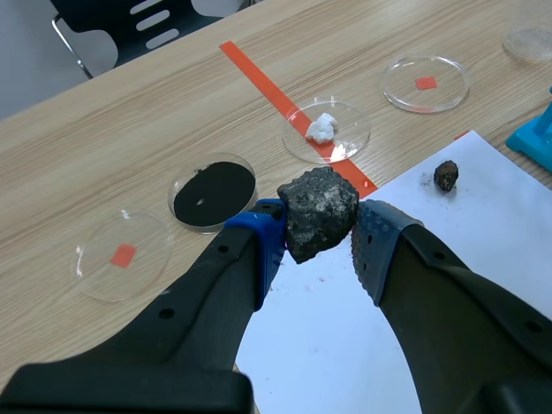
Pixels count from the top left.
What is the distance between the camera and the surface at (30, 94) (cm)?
97.2 cm
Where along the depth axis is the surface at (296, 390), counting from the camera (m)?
0.242 m
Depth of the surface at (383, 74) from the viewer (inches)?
16.2 in
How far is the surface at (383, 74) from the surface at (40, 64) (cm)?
96.4 cm
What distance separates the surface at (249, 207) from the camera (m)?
0.336 m
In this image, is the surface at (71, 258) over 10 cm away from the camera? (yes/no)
yes
